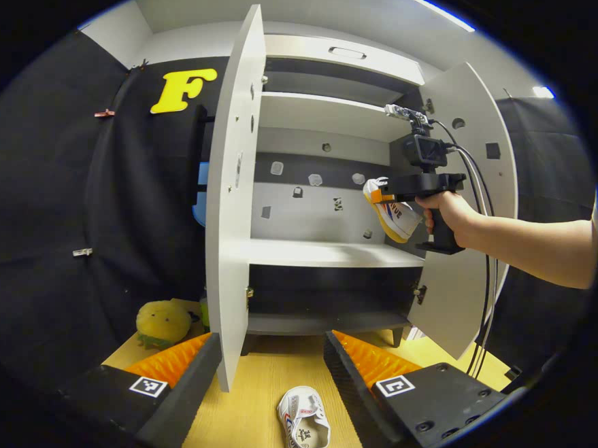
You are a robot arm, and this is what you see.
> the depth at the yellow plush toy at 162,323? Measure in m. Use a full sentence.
The range from the camera to the yellow plush toy at 162,323 is 0.430 meters.
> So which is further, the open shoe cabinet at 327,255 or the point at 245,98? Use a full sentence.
Between the point at 245,98 and the open shoe cabinet at 327,255, the one that lies farther from the camera is the open shoe cabinet at 327,255.
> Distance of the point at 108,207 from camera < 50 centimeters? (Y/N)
N
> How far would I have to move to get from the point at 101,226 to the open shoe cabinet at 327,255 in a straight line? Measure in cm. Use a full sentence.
Between the point at 101,226 and the open shoe cabinet at 327,255, the distance is 95.4 centimeters.
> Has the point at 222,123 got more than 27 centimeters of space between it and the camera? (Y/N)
N
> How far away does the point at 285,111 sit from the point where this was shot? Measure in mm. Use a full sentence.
The point at 285,111 appears at a camera distance of 571 millimeters.
